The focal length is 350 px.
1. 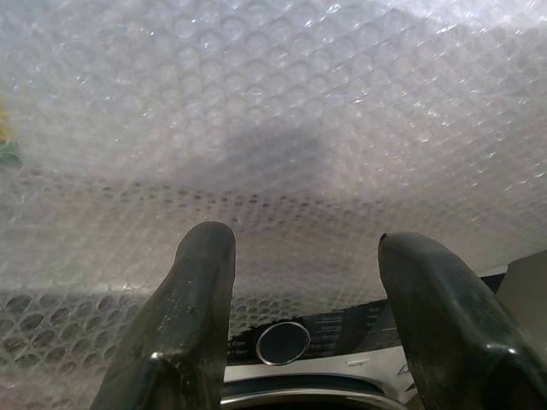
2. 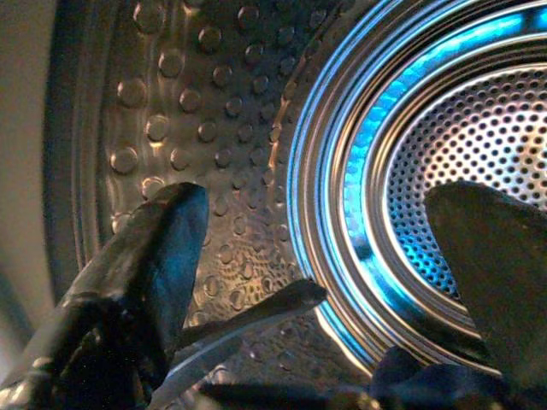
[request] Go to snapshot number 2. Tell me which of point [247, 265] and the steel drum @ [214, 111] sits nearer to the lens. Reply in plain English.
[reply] In the comparison between point [247, 265] and the steel drum @ [214, 111], the closer to the camera is the steel drum @ [214, 111].
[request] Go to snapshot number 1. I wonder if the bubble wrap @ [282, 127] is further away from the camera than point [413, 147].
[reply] No.
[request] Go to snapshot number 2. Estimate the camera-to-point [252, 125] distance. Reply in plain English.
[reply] In camera coordinates, point [252, 125] has a depth of 42.9cm.
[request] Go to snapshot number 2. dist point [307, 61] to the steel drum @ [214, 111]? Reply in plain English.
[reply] The distance from point [307, 61] to the steel drum @ [214, 111] is 15.5cm.
